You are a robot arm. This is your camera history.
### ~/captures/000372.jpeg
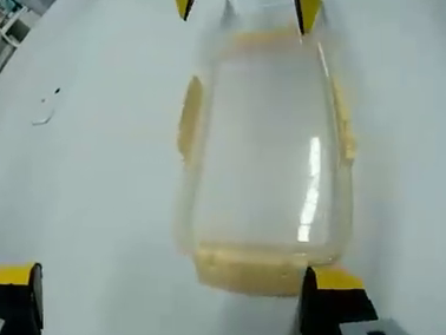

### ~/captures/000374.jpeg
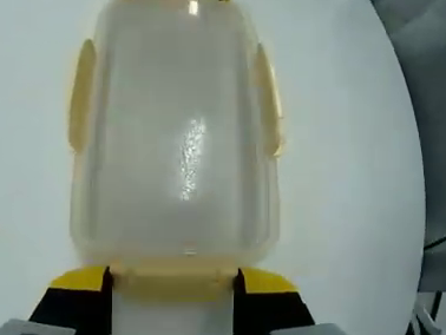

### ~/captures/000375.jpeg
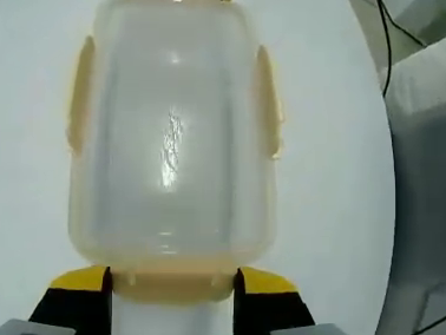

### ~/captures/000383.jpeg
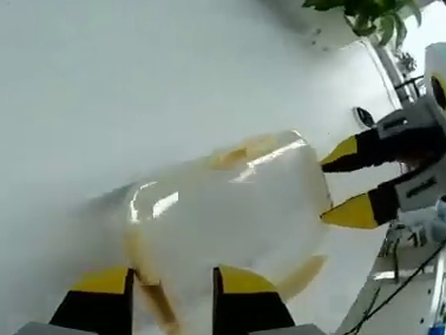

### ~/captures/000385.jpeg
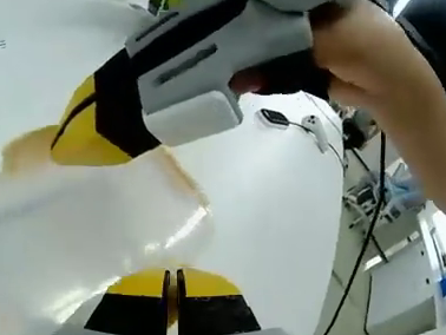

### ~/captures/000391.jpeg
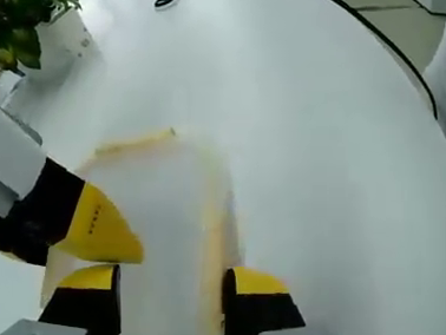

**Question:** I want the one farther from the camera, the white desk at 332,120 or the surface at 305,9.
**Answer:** The surface at 305,9.

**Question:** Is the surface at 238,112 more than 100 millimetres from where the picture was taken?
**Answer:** Yes.

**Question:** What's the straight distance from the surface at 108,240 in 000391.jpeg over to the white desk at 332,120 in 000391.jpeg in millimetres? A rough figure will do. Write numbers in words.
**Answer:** Two hundred nine millimetres.

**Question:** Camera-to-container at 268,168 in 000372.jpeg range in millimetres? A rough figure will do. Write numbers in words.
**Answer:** One hundred sixty-four millimetres.

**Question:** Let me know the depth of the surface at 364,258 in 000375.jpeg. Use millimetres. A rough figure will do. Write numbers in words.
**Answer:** Two hundred thirty-six millimetres.

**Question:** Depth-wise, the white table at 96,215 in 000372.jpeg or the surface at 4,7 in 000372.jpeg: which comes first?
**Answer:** The white table at 96,215 in 000372.jpeg.

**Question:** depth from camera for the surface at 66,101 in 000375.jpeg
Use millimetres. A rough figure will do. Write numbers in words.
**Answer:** One hundred eighty-one millimetres.

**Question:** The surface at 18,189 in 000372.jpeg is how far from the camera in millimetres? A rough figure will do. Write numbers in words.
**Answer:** Two hundred forty-five millimetres.

